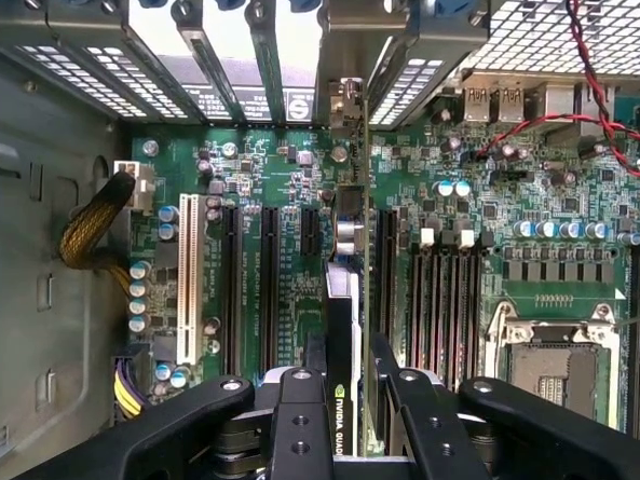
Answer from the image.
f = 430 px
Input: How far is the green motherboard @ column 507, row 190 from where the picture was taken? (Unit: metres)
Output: About 0.233m.
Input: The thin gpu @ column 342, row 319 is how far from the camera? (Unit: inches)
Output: It's about 5.2in away.
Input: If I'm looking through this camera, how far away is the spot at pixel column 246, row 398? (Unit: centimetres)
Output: Depth: 10.2cm.
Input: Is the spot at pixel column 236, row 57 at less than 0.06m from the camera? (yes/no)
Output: no
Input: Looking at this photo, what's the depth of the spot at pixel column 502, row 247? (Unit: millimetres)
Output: Estimated at 233mm.
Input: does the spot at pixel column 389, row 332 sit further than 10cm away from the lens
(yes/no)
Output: yes
